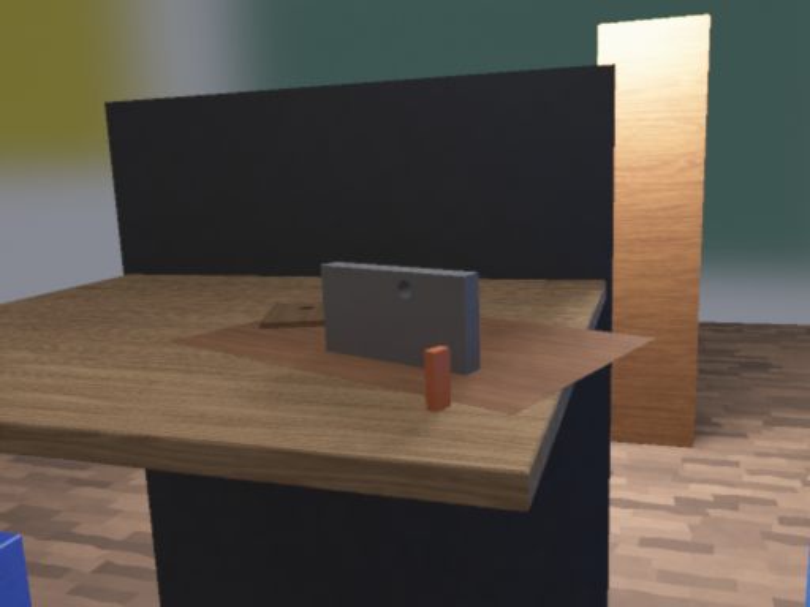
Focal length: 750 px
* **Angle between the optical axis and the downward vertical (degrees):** 79
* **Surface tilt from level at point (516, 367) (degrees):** 0
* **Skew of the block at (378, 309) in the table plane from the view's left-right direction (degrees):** 38
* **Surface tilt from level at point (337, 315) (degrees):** 90
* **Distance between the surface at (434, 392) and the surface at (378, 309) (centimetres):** 18
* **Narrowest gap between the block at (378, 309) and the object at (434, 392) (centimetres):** 9
